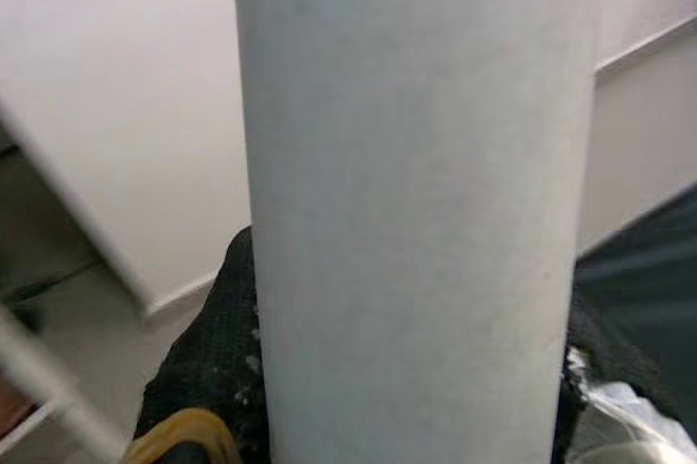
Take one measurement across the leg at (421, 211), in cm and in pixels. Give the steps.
Physical size: about 3.9 cm
Opposite edges: (252, 211), (578, 211)
Apparent size = 578 - 252 = 326 px
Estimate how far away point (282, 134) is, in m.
0.06
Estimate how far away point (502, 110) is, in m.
0.05
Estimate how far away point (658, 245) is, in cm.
25.2
